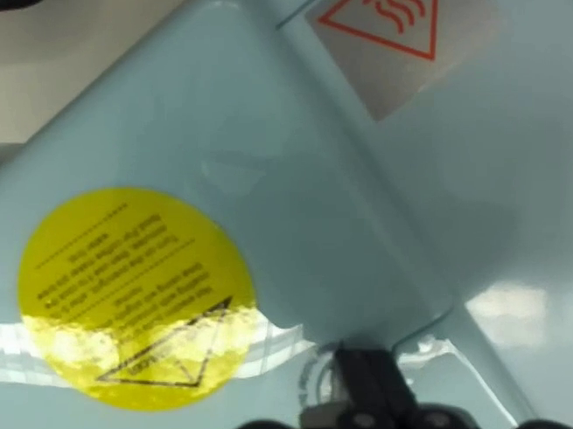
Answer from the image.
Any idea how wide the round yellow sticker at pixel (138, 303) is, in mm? ~66 millimetres
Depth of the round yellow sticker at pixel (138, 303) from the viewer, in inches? ~6.9 inches
